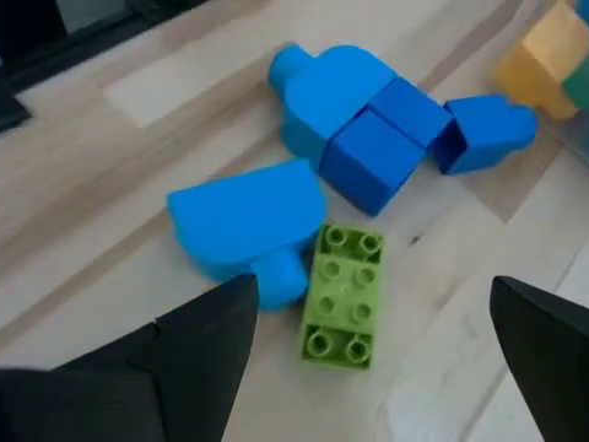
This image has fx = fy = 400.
the green block, width
Report lengths in centimeters.
=> 3.1 cm.
From end to end, how long is the green block? Report lengths in centimeters.
=> 6.2 cm.
Give me the depth of the green block. Report lengths in centimeters.
=> 17.5 cm.
